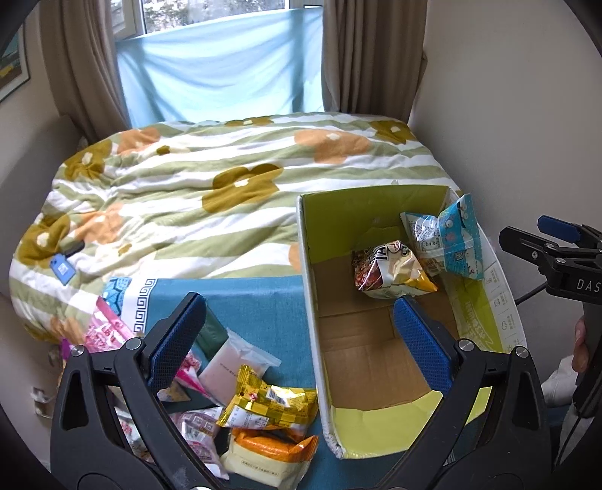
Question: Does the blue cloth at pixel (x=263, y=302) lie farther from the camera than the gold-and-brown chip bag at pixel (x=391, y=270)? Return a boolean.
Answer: True

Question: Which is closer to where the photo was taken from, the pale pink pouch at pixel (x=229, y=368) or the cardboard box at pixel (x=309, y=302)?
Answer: The cardboard box

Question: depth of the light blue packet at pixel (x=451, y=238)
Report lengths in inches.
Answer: 10.2 in

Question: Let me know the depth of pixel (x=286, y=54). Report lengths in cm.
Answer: 102.3 cm

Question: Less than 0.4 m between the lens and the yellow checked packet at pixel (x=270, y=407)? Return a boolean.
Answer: True

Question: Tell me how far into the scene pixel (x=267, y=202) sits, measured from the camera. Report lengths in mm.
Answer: 686 mm

